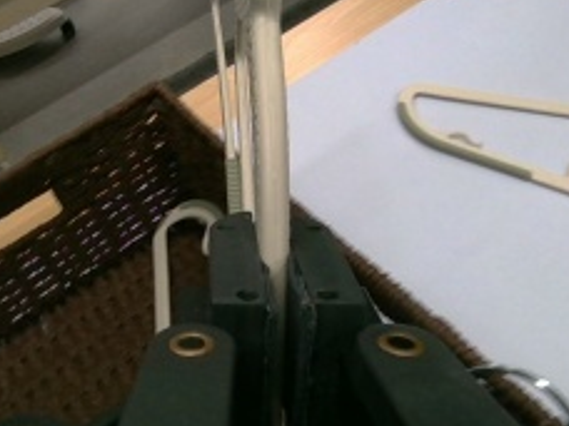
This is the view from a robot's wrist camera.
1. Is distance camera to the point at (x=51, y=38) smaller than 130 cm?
no
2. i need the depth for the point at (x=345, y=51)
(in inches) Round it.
21
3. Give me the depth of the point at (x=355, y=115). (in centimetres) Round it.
48
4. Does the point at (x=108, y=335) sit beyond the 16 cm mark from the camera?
yes
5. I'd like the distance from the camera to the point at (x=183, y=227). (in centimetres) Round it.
40
